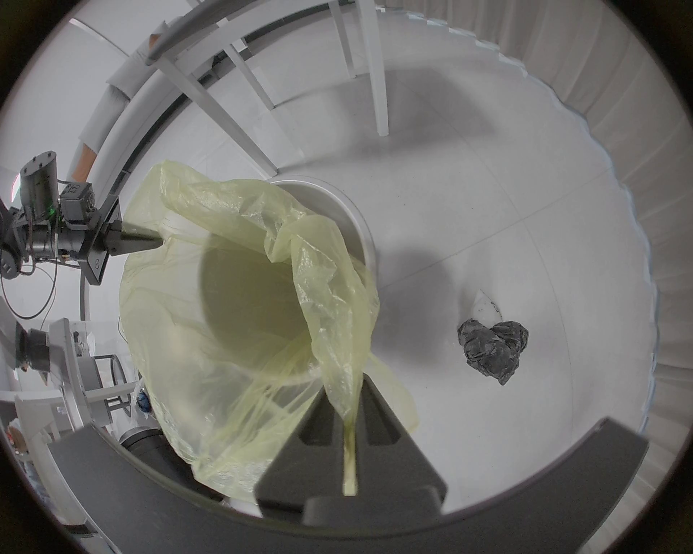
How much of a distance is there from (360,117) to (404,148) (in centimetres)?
18.6

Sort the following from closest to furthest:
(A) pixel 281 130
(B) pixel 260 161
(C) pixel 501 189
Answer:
(C) pixel 501 189 → (B) pixel 260 161 → (A) pixel 281 130

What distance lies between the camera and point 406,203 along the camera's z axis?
1.310 feet

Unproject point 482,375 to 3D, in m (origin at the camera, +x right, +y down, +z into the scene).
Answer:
(0.298, 0.215, 0.324)

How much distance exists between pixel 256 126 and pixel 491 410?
1145 mm

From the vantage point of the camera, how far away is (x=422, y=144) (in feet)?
1.33

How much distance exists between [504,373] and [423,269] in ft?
0.81

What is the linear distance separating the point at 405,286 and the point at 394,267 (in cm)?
4.8

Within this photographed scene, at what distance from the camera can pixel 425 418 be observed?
1.115 ft

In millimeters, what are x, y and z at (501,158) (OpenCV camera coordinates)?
(414, -314, 353)

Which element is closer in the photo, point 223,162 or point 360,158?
point 360,158

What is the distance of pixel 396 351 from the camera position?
1.220ft

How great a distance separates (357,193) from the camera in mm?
428

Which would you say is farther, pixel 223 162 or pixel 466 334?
pixel 223 162

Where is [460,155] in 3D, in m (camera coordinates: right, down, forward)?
(0.292, -0.311, 0.380)

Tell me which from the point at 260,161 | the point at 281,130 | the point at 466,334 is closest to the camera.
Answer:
the point at 466,334

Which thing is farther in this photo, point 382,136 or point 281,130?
point 281,130

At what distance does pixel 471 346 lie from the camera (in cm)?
25.6

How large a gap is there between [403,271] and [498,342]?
227 millimetres

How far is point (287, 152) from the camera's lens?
49.6cm

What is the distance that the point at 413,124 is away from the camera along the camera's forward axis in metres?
0.42

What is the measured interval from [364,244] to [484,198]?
1.308ft

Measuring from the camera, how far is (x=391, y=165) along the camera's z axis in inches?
16.41
